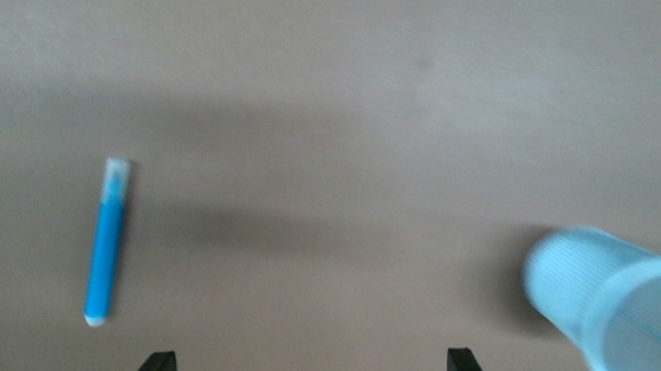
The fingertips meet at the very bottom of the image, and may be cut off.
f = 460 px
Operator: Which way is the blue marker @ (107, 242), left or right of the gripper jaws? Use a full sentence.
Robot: With respect to the fingers, the blue marker @ (107, 242) is located on the left.
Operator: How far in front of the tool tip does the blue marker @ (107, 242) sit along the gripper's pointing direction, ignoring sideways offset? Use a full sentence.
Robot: Measured along the approach axis, the fingertips are short of the blue marker @ (107, 242) by 7.0 inches.
